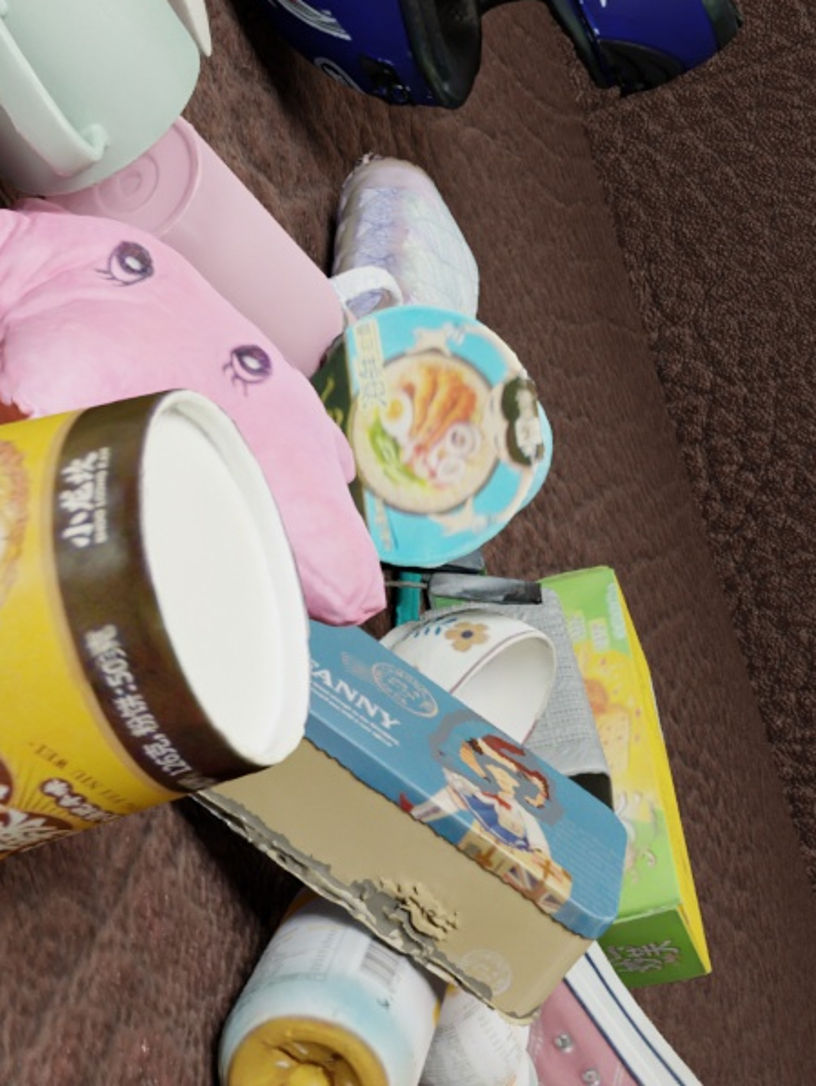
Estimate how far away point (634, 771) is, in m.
0.959
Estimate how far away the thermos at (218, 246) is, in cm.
70.2
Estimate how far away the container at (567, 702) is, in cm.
89.2
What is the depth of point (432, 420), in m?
0.705
